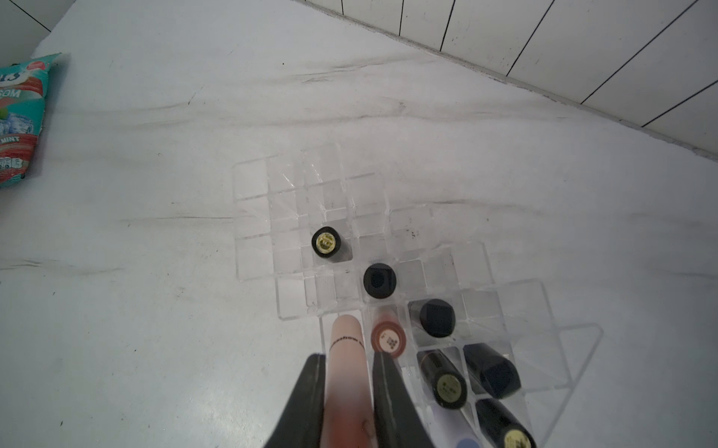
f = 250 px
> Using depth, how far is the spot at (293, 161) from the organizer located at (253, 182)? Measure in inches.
1.8 in
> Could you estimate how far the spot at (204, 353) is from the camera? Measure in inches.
9.2 in
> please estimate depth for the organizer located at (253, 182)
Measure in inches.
10.4 in
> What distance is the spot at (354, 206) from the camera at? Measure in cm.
24.3 cm
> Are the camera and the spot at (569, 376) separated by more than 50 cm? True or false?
false
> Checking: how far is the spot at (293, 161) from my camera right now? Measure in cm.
26.2 cm
